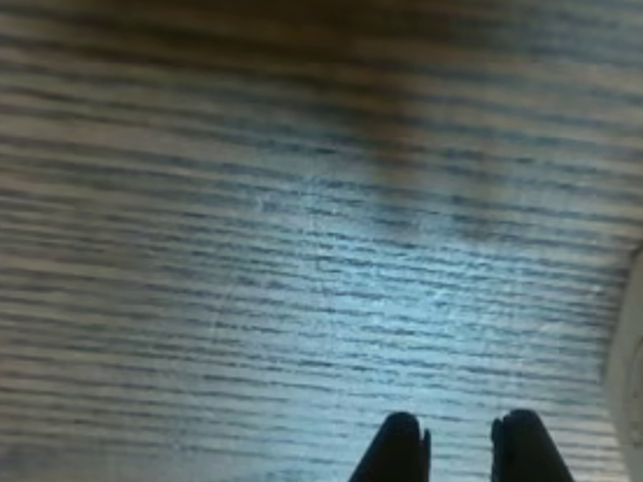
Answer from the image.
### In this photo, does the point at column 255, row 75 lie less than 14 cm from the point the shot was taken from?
yep

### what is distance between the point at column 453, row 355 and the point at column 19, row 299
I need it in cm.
6.7

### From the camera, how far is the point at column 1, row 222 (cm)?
11.8

